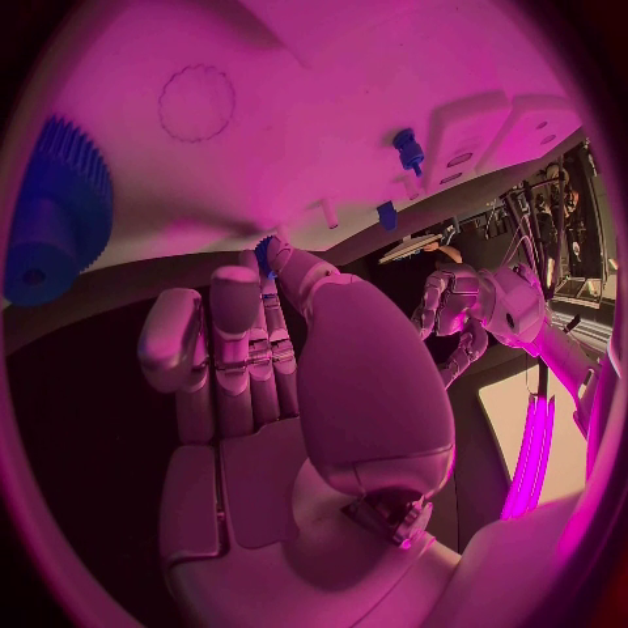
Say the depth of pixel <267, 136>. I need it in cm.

roughly 5.6 cm

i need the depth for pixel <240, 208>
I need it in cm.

roughly 9.4 cm

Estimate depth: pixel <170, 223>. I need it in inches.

roughly 2.8 in

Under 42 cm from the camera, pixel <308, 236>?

yes

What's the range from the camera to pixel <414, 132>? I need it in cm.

roughly 7.2 cm

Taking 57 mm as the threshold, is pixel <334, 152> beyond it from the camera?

yes

